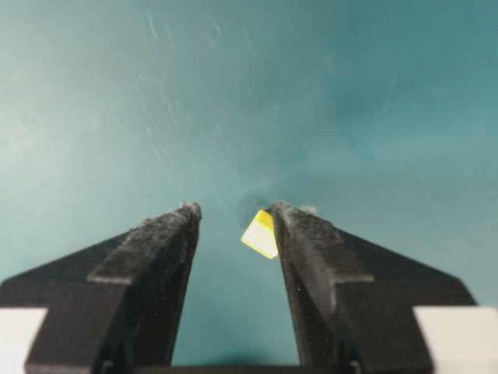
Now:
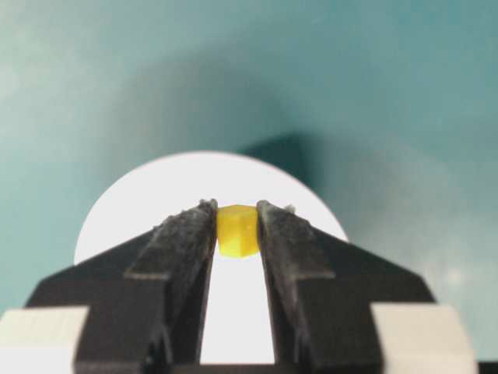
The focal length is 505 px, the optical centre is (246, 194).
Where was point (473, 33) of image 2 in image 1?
[484, 192]
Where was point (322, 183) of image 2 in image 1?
out of view
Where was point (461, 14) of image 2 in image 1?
[464, 168]
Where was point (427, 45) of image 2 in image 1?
[421, 209]
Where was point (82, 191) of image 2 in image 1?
out of view
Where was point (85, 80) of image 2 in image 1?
out of view
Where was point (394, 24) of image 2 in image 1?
[374, 183]
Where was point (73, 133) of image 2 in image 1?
out of view
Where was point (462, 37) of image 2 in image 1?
[469, 197]
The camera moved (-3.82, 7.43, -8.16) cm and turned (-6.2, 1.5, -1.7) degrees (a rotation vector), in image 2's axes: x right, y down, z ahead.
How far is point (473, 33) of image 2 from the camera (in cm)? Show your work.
Same point in image 1: (484, 192)
Lens distortion: small
With the camera's turn undone = (484, 192) rotated by (6.2, -1.5, 1.7) degrees = (470, 144)
Disparity in y = 144 − 33 = 111 px
Pixels from centre = 144 − 194 = -50 px
Depth = (focal length × move down − pixels from centre × move ahead) / disparity = (505 × 7.43 − (-50) × (-8.16)) / 111 = (3752.15 − 408) / 111 = 3344.15 / 111 = 30.1 cm
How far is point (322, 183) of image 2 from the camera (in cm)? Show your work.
Same point in image 1: out of view, so can't triangulate
Depth ≈ 33.6 cm
